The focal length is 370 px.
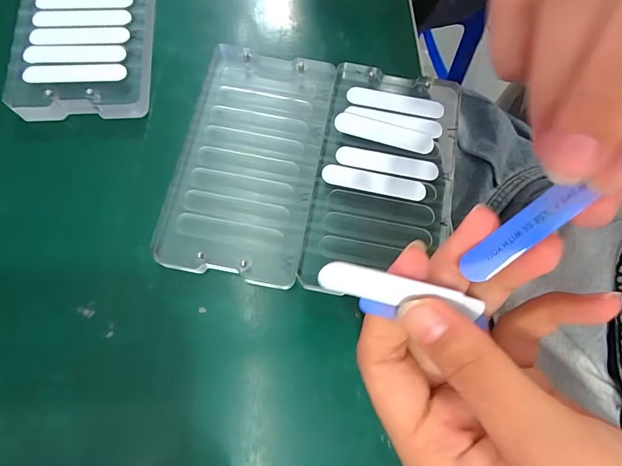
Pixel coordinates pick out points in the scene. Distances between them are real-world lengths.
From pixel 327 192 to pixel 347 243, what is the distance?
0.027 m

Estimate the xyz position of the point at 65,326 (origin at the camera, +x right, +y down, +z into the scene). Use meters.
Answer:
(-0.114, 0.044, 0.170)

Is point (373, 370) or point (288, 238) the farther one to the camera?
point (288, 238)

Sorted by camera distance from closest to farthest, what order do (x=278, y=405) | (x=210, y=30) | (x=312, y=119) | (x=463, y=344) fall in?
(x=463, y=344) < (x=278, y=405) < (x=312, y=119) < (x=210, y=30)

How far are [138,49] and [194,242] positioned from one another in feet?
0.381

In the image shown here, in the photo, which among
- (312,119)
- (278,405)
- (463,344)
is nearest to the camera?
(463,344)

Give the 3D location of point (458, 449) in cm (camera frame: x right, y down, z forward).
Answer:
(4.3, 6.3, 10.6)

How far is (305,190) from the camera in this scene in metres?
0.181

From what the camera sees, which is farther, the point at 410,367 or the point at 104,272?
the point at 104,272

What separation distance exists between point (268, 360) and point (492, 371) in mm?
100

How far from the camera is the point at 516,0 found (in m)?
0.101

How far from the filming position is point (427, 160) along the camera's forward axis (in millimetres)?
187

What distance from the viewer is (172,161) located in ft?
0.639

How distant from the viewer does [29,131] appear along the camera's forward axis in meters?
0.195

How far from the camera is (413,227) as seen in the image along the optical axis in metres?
0.178

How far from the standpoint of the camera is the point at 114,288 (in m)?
0.175

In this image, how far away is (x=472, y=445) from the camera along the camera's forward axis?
0.108m

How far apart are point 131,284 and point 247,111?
0.340 feet

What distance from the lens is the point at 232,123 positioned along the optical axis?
189 millimetres

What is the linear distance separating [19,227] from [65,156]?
4.1cm

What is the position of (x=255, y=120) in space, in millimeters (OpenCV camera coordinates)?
(-29, -59, 191)

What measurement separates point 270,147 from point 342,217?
0.169 ft

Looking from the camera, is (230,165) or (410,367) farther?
(230,165)
